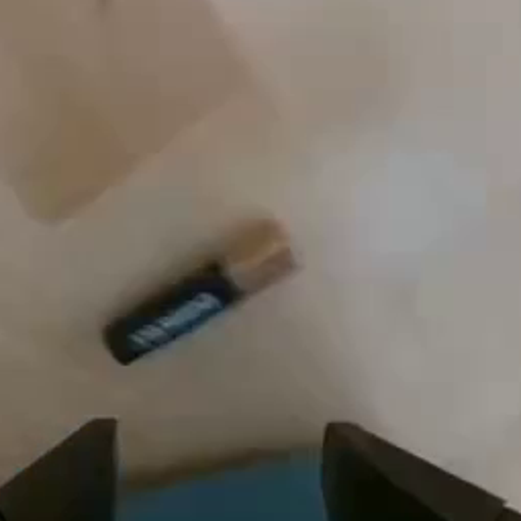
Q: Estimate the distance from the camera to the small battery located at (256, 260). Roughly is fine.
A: 14 cm
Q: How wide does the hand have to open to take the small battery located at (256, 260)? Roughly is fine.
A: 1 cm
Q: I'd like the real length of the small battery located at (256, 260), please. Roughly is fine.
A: 5 cm
